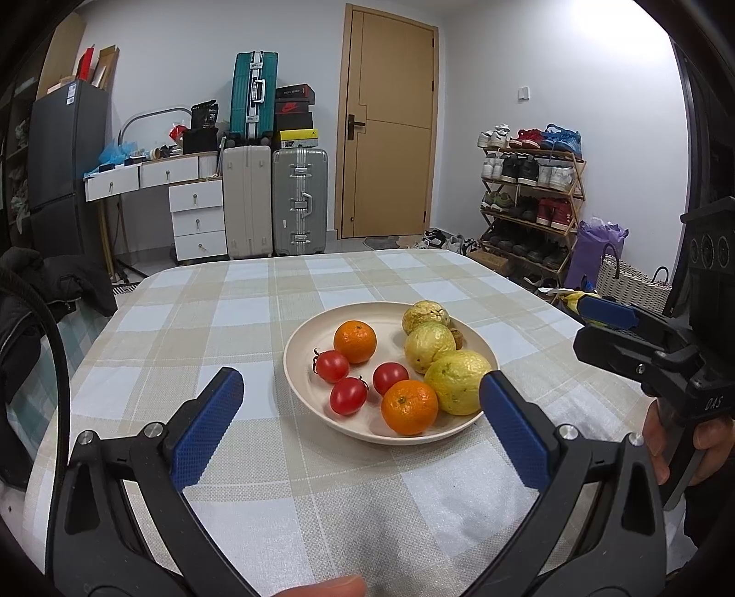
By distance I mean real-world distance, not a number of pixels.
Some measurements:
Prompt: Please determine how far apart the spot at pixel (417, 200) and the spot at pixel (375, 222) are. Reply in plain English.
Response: 0.51 metres or so.

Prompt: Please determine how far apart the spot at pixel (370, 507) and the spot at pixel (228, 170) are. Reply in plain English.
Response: 1.98 metres or so.

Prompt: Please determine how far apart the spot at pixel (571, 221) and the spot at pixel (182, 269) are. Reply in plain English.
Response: 1.95 metres or so.

